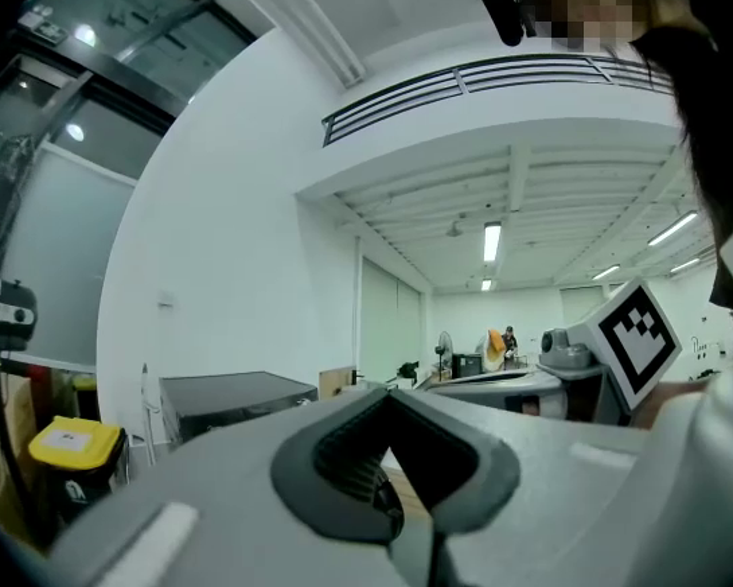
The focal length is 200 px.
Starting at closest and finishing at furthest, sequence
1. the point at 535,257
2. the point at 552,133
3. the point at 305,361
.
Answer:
the point at 552,133 < the point at 305,361 < the point at 535,257

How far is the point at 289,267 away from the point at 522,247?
3827 mm

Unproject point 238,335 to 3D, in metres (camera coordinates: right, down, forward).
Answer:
(-0.908, 0.298, 1.320)

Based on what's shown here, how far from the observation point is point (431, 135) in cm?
117.9

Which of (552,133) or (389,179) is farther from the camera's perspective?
(389,179)

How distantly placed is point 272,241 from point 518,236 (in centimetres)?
350.2

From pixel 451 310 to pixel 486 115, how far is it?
551.3cm

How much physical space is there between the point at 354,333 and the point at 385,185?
180.6cm

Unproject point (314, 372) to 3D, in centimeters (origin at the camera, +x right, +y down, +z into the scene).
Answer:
(-52.4, 77.3, 191.6)

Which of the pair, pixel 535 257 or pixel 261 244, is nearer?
pixel 261 244

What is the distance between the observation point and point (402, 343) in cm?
452.6

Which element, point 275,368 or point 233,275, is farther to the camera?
point 275,368

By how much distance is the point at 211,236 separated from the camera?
118.5 centimetres

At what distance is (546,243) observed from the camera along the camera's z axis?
2770mm

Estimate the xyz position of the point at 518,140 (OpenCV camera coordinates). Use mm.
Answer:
(1073, -1121, 1017)

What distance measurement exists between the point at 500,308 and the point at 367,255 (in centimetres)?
450.0

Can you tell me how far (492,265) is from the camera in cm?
412.0

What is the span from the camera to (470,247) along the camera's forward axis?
11.039 feet

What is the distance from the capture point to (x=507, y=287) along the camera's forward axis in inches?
209.07

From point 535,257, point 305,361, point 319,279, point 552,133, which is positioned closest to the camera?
point 552,133

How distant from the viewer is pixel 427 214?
99.67 inches

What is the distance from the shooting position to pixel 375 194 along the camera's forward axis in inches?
87.08

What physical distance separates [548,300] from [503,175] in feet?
17.11
